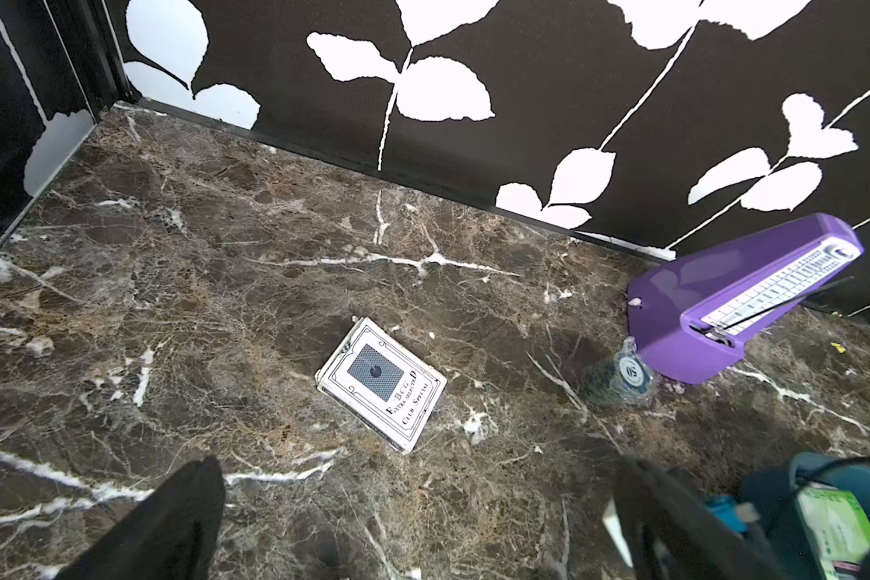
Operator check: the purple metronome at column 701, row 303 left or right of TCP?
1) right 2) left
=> 1
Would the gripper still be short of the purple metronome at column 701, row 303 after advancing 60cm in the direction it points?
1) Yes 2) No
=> 2
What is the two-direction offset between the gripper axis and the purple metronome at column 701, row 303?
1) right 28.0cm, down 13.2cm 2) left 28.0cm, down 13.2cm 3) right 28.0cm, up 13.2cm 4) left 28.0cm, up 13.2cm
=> 1
